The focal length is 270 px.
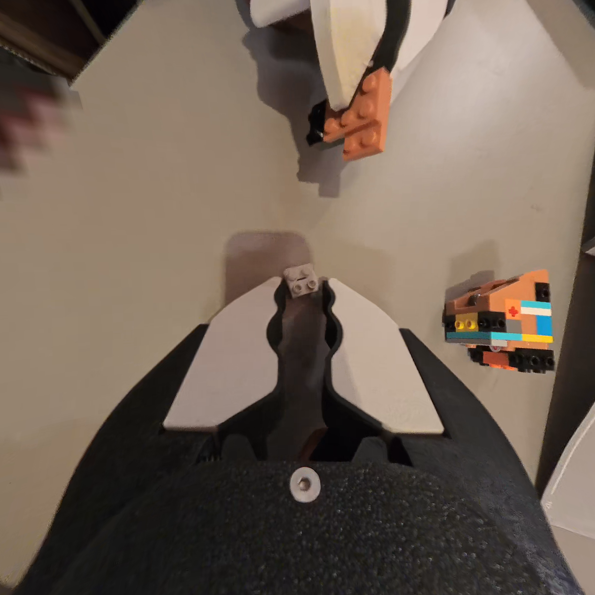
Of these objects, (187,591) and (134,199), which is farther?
(134,199)

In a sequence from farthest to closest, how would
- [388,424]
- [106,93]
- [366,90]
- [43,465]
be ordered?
1. [106,93]
2. [43,465]
3. [366,90]
4. [388,424]

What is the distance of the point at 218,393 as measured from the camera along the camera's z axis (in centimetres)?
7.1

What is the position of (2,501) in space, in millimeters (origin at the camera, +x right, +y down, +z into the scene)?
(-133, 93, 124)

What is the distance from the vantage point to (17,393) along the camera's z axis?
5.15 inches

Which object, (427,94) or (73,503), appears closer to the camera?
(73,503)

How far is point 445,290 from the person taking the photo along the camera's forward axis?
159 millimetres

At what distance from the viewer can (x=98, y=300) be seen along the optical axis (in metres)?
0.14

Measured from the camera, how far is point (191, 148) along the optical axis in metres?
0.16

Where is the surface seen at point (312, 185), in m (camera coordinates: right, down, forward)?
(0.009, -0.067, 0.160)

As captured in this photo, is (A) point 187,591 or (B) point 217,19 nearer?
(A) point 187,591

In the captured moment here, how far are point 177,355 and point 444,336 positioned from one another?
0.14 m

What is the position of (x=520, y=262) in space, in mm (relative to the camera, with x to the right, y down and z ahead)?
(143, -22, 166)

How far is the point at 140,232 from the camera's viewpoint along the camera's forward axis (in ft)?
0.48

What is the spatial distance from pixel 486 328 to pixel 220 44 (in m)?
0.22

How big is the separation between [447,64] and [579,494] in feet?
0.91

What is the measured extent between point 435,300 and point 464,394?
97 millimetres

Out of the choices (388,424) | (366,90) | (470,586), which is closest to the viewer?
(470,586)

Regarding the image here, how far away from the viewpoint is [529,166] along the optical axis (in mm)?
176

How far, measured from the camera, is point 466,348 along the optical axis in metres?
0.15

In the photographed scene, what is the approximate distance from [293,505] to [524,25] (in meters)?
0.33

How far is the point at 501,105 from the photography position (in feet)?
0.59

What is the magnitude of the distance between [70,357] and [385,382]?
0.493 ft
